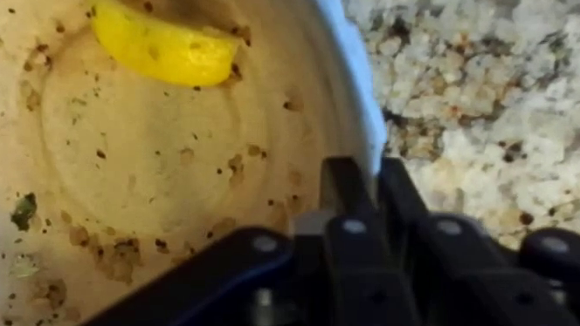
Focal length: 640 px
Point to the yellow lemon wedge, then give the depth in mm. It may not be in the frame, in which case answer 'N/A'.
(x=164, y=49), 207 millimetres

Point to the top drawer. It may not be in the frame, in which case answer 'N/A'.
N/A

